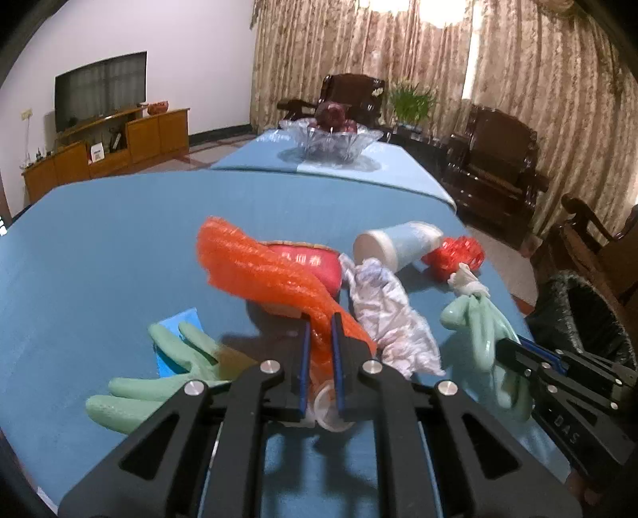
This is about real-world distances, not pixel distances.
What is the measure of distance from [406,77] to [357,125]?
83.96 inches

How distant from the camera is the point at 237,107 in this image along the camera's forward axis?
307.6 cm

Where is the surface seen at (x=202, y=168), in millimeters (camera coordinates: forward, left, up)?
(2023, 1123, 889)

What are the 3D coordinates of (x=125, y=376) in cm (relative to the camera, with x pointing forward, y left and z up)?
(13.2, 15.6, -9.1)

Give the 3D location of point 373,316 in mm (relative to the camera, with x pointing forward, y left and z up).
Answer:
(190, -42, -44)

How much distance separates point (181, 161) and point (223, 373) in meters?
2.784

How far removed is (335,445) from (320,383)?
5.5cm

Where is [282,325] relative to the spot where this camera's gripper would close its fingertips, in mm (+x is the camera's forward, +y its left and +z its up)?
(69, 32, -19)

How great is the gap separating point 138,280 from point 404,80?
87.56 inches

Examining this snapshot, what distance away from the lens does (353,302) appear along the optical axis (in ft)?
0.674

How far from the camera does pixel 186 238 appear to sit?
280mm

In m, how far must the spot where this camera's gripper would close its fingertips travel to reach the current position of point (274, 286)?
0.038

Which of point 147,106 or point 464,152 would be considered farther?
point 147,106

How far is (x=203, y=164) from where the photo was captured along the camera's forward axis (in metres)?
2.105

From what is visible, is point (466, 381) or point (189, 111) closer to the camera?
point (466, 381)

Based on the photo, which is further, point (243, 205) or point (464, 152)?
point (464, 152)

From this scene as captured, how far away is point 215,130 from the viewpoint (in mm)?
2980

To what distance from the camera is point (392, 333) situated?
17.1 centimetres

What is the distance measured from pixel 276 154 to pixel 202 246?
1.905 feet

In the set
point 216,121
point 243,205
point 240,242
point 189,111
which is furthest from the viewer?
point 216,121

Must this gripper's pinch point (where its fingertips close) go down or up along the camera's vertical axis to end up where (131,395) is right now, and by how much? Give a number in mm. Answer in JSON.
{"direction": "down", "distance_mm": 51}

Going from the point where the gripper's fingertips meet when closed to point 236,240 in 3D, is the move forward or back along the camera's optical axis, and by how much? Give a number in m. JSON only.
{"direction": "back", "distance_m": 0.020}

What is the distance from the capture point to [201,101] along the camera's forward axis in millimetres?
2517

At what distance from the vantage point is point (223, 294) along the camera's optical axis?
0.218m

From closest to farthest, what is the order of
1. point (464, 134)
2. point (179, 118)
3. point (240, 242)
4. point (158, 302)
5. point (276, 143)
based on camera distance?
1. point (240, 242)
2. point (158, 302)
3. point (276, 143)
4. point (464, 134)
5. point (179, 118)

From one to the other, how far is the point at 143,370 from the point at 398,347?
0.647ft

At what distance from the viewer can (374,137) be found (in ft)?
1.778
